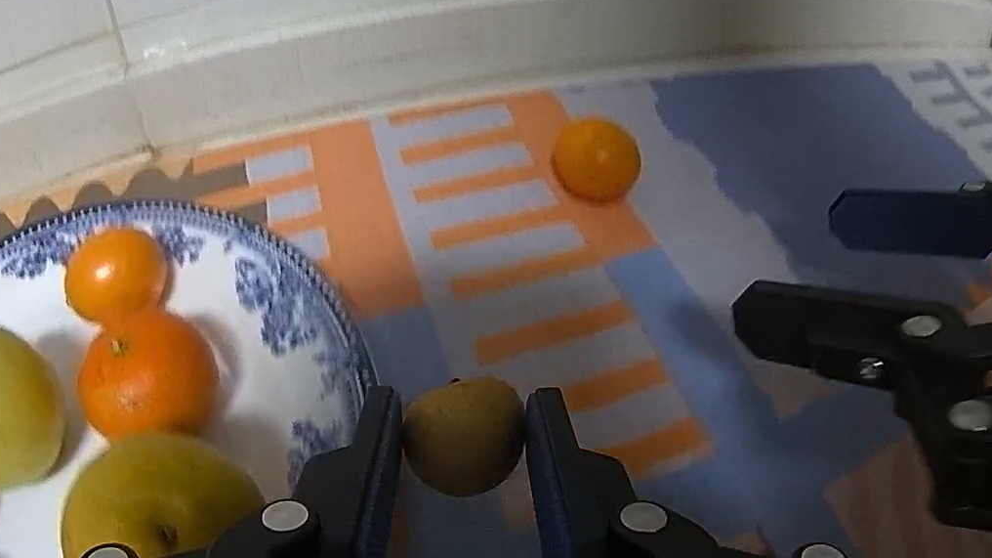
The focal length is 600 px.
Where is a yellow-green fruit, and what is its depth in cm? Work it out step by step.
Position in the image: (461, 428)
Edges: (463, 379), (463, 495)
Span in pixels = 495 - 379 = 116 px
True span ≈ 2.4 cm
Depth = focal length · true span / span in pixels = 600 · 2.4 / 116 = 12.4 cm
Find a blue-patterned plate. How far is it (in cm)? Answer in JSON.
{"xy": [293, 358], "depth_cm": 16.5}
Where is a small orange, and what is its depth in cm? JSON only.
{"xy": [146, 375], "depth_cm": 13.4}
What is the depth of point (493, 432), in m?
0.12
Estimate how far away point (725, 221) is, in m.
0.22
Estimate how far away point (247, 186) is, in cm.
23.1
